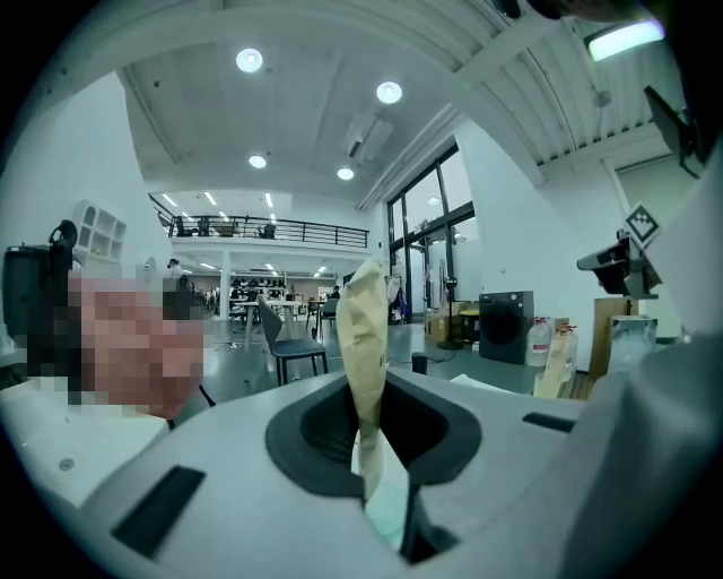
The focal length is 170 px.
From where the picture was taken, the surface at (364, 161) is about 4.67 m away.
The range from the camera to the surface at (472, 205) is 2.94 m.
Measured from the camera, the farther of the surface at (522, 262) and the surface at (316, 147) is the surface at (316, 147).
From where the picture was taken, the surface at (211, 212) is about 6.54 m away.
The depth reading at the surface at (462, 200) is 3.27 m.
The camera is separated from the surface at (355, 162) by 5.19 m.
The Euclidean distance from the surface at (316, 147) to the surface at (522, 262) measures 6.34 m.
